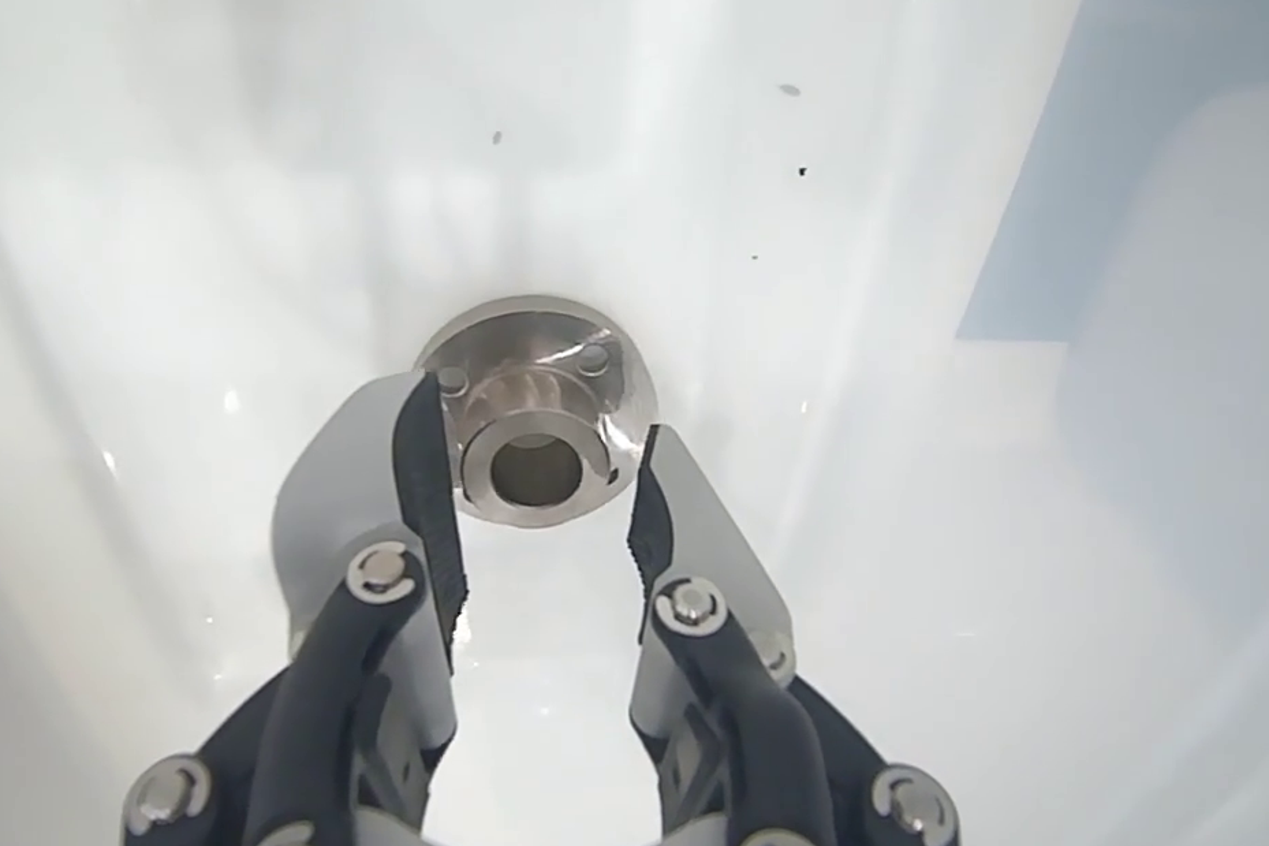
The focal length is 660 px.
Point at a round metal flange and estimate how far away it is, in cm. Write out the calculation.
Pixel: (545, 390)
Endpoints: (512, 299), (576, 515)
Apparent span = √((576 - 512)² + (515 - 299)²) = 225 px
Physical span ≈ 4.8 cm
Depth = focal length · physical span / apparent span = 660 · 4.8 / 225 = 14.1 cm
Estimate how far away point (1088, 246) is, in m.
0.140
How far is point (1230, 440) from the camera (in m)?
0.179
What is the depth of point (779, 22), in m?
0.112
